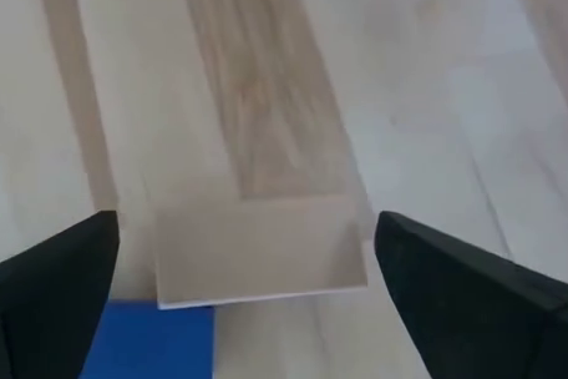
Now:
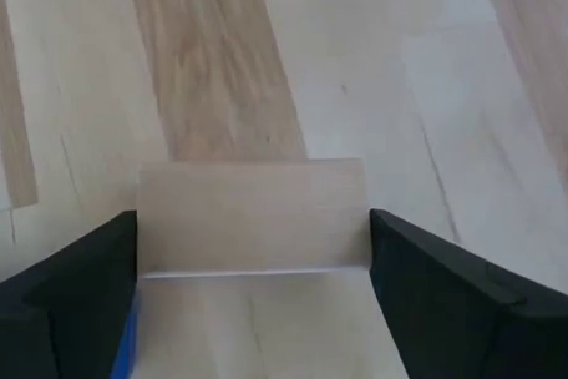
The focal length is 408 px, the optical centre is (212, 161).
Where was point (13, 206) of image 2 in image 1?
hidden
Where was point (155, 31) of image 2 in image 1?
[218, 71]
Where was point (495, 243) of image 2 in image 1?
[546, 259]
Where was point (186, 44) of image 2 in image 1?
[247, 82]
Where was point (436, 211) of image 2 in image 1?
[487, 229]
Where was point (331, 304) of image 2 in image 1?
[391, 318]
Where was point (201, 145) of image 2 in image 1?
[265, 173]
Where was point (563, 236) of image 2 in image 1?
out of view
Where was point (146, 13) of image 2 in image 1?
[210, 55]
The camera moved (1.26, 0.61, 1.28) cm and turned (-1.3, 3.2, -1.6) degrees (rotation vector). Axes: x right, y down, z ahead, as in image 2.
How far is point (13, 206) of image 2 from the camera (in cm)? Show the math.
In image 1: hidden, so can't triangulate
Depth ≈ 11.2 cm
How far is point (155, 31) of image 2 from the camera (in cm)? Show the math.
In image 1: (218, 71)
Lens distortion: small
With the camera's turn undone = (218, 71) rotated by (1.3, -3.2, 1.6) degrees = (198, 61)
Shift in x = 198 − 155 = 43 px
Pixels from centre = 198 − 212 = -14 px
Depth = (focal length × move right − pixels from centre × move ahead) / shift = (408 × 1.26 − (-14) × 1.28) / 43 = (514.08 − (-17.92)) / 43 = 532 / 43 = 12.4 cm
